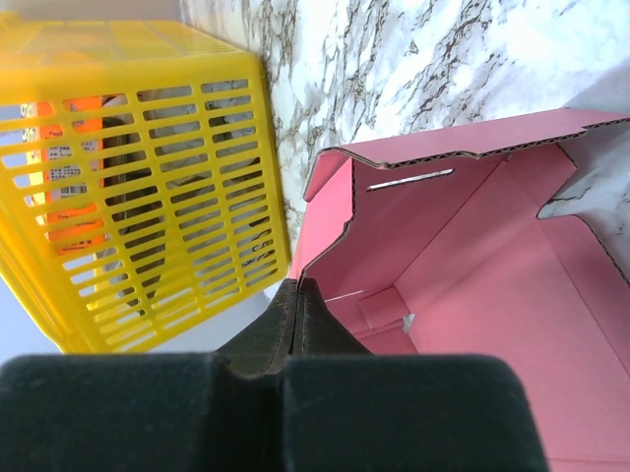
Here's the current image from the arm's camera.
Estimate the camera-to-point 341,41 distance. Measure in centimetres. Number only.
21.8

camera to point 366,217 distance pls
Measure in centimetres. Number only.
13.9

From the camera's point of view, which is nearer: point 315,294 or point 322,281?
point 315,294

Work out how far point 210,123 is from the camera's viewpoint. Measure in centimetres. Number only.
33.4

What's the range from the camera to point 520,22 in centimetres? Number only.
12.1

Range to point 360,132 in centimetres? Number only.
23.0

